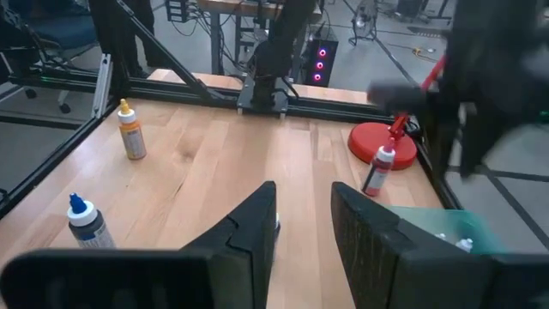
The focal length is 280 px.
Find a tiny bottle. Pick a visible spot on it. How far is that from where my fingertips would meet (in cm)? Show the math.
Where the fingertips would meet: at (300, 201), depth: about 10.9 cm
Tiny bottle: at (130, 125), depth: about 49.3 cm
Ahead = object depth - fingertip depth = 49.3 - 10.9 = 38.4 cm
Right of the fingertips: about -26.3 cm
Down from the fingertips: about -6.9 cm
Distance = sqrt(ahead^2 + right^2 + down^2) = sqrt(38.4^2 + (-26.3)^2 + (-6.9)^2) = 47.1 cm
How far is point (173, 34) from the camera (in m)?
2.768
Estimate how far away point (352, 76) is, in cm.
315.6
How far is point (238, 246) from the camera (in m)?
0.061
